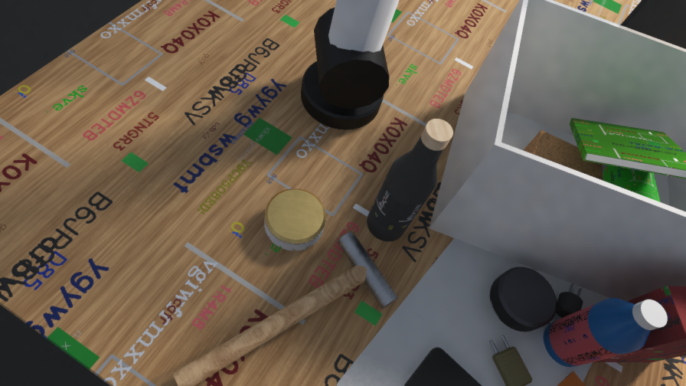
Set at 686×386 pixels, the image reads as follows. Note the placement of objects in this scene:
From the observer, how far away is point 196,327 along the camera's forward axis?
0.559 meters

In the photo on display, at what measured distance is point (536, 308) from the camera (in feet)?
1.995

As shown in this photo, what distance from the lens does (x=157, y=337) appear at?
546mm

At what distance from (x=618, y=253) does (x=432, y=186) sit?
0.263 metres

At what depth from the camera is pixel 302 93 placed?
0.740 metres

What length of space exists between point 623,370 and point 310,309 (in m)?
0.445

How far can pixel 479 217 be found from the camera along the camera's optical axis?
61.6 cm

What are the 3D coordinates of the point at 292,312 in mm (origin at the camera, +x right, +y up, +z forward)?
(-63, -149, 562)

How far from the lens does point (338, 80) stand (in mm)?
657

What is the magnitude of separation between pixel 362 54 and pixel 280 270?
0.321 m

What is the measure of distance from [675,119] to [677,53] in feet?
0.430

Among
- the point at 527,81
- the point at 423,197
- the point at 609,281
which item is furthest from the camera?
the point at 527,81

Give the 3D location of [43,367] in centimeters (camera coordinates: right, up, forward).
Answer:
(-85.9, -49.9, 128.7)

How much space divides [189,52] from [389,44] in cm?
36.9

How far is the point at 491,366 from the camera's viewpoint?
0.595m

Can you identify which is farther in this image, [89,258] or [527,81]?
[527,81]

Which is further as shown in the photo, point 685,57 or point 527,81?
point 527,81

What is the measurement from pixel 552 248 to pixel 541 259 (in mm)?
36

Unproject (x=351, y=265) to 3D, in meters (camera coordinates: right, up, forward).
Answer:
(0.011, -0.102, 0.632)

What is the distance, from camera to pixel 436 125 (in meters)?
0.478

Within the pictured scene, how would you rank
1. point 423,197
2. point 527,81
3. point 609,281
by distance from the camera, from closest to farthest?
point 423,197, point 609,281, point 527,81

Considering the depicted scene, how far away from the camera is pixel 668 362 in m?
0.639

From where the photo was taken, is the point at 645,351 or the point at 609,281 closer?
the point at 645,351
